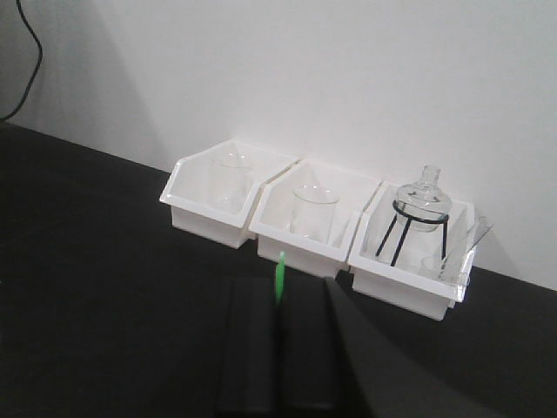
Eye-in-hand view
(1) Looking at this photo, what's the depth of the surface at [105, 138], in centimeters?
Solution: 100.1 centimeters
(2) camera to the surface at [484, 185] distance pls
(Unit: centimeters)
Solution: 72.4 centimeters
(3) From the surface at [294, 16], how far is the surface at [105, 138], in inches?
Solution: 20.7 inches
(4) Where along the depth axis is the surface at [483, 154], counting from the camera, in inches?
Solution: 27.9 inches
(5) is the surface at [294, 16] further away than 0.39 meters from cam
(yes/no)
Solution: yes
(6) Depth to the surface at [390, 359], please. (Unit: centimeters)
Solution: 8.1 centimeters
